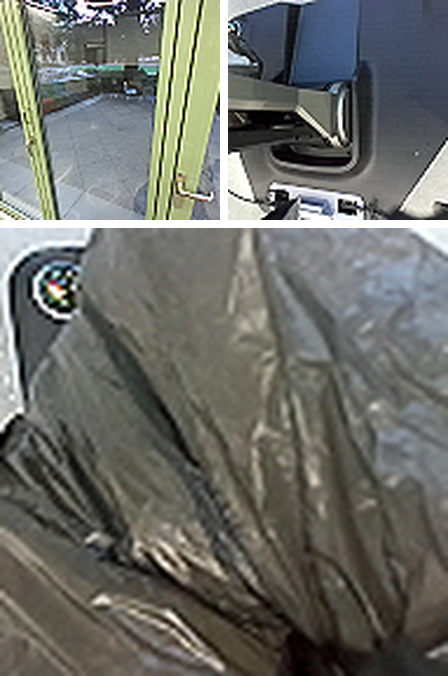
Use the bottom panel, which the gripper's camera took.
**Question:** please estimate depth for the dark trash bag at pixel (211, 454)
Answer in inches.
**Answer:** 5.5 inches

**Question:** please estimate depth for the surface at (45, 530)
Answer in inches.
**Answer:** 6.2 inches

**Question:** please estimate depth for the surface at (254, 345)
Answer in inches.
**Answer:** 5.4 inches

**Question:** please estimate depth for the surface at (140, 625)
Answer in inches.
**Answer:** 5.3 inches

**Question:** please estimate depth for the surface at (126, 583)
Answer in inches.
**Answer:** 5.5 inches

